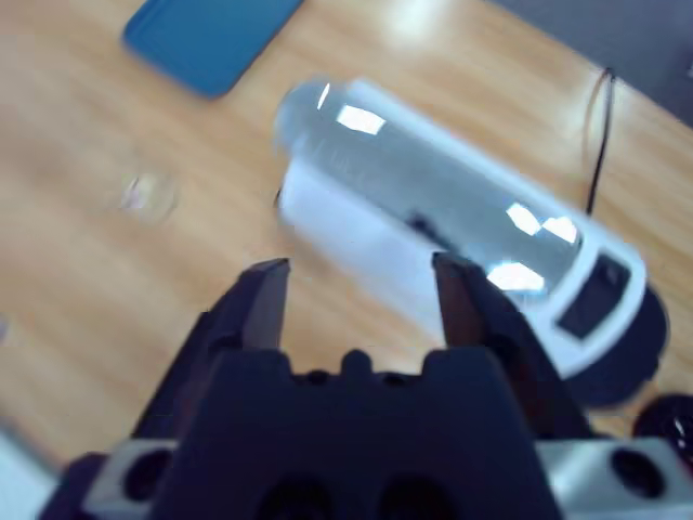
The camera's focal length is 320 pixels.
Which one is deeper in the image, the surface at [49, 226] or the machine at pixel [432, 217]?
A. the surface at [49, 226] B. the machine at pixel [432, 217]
A.
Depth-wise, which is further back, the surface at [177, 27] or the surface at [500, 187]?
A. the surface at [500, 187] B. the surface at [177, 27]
B.
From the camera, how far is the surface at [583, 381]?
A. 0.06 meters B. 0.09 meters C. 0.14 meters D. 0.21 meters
D.
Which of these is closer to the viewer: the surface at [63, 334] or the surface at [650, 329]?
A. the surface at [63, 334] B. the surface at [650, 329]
B.
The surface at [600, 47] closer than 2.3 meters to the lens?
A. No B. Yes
B.
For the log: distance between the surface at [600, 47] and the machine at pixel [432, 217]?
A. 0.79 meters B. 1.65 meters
B.
